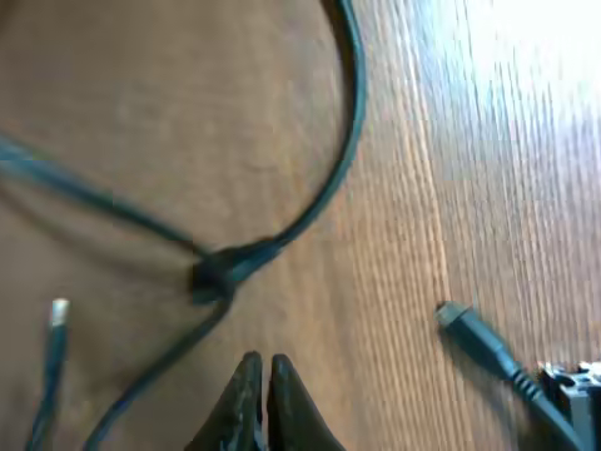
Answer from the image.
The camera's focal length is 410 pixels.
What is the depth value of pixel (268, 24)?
That's 17.4 centimeters.

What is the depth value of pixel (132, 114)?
That's 18.8 centimeters.

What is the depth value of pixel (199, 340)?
That's 20.0 centimeters.

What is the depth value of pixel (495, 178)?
That's 17.1 centimeters.

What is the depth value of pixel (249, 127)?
That's 18.1 centimeters.

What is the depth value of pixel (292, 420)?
That's 6.2 centimeters.

